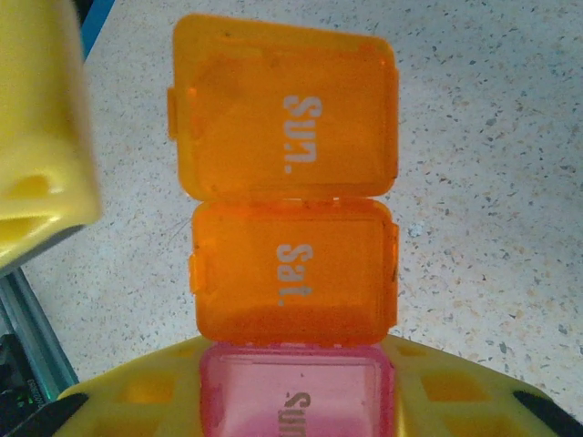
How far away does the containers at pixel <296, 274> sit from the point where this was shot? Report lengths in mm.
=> 70 mm
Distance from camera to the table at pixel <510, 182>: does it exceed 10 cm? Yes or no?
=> yes
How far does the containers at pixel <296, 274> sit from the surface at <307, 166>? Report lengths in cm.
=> 2.1 cm
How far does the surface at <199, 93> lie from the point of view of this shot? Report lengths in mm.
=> 67 mm
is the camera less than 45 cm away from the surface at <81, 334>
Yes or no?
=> yes
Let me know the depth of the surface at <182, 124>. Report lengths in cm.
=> 6.7 cm
